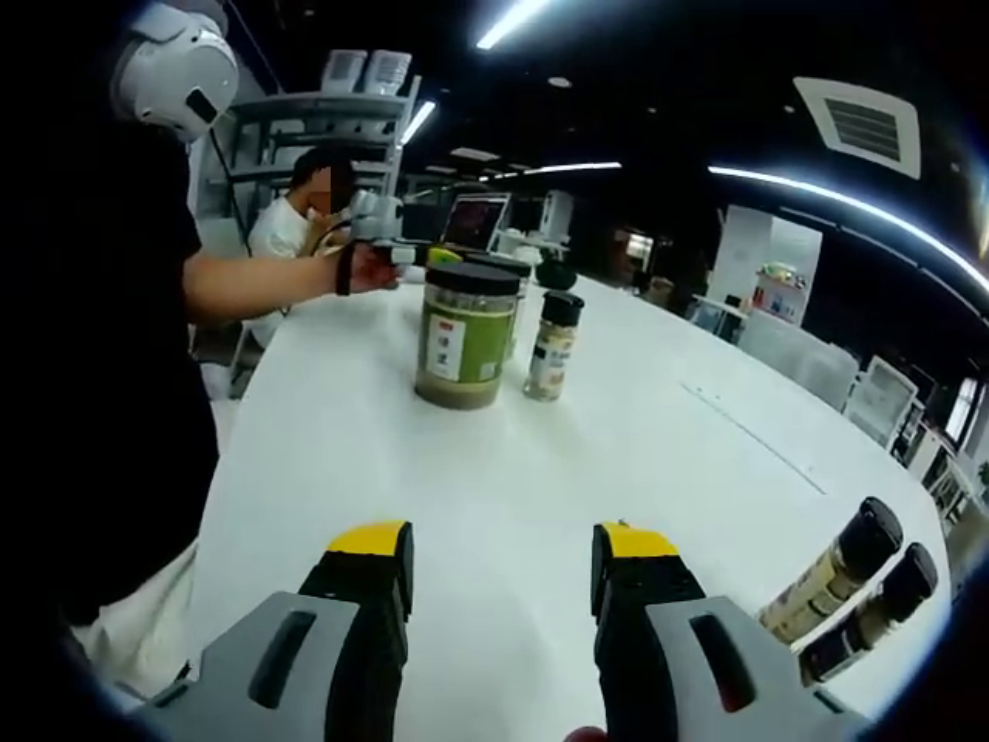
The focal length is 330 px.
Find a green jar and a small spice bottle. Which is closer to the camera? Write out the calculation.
Green jar: pixel (472, 300), depth ≈ 25.3 cm
Small spice bottle: pixel (561, 308), depth ≈ 30.0 cm
Compare the depths: 25.3 < 30.0
Closer to the camera: green jar
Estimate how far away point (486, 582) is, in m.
0.149
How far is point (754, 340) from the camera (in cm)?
84.8
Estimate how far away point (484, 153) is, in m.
4.562
